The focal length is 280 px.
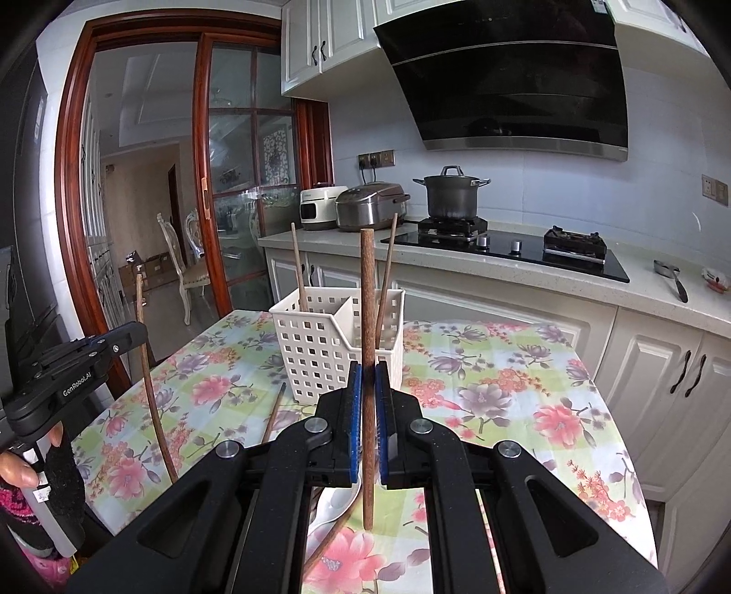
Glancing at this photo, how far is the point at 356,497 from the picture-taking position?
23.8 cm

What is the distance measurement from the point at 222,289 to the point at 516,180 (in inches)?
61.27

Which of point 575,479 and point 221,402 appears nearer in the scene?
point 575,479

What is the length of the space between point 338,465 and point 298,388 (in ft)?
1.05

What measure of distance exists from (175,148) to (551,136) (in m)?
5.66

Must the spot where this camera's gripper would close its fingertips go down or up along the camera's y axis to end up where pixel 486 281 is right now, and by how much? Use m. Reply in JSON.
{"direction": "up", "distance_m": 0.090}

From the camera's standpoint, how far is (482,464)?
6.8cm

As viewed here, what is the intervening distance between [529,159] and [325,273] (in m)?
1.01

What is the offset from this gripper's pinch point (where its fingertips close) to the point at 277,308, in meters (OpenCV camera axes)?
(-0.111, -0.029, 0.202)

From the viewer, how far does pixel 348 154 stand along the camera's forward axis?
157.6 cm

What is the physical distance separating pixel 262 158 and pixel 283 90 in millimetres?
444

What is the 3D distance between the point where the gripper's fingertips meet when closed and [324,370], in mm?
223

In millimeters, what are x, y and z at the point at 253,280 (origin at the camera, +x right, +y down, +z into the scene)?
(-695, -133, 1624)

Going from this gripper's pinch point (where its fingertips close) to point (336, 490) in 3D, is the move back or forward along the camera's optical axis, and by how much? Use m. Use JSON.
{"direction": "forward", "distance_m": 0.105}

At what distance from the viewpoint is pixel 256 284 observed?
1647 millimetres

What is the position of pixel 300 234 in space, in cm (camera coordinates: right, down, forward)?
(-34.0, -34.3, 138.1)

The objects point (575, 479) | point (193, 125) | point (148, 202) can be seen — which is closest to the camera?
point (575, 479)

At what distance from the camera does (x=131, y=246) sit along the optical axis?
4.11 metres

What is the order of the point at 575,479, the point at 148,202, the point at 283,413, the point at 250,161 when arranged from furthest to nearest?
the point at 148,202
the point at 250,161
the point at 283,413
the point at 575,479

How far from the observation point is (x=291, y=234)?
1408 mm

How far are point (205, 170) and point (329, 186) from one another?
0.68 metres

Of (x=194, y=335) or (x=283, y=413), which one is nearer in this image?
(x=283, y=413)

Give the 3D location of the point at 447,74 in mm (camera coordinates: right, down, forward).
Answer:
(311, -876, 792)

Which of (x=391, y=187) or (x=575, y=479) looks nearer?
(x=575, y=479)

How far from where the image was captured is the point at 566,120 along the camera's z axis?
666 millimetres

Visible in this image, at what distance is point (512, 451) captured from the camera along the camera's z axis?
6.4 cm

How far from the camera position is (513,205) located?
1072mm
